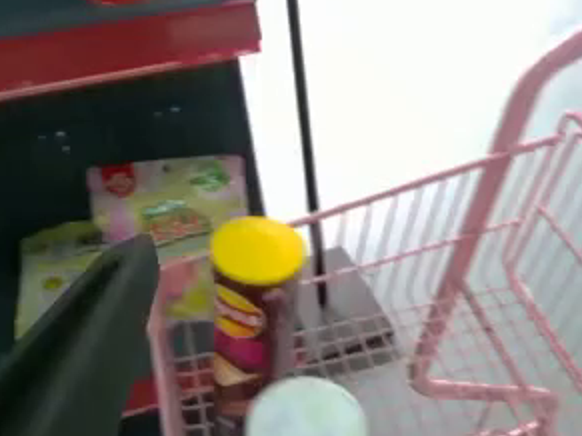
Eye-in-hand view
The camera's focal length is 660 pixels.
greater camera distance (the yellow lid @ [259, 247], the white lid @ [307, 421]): The yellow lid
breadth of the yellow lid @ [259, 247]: 0.06 meters
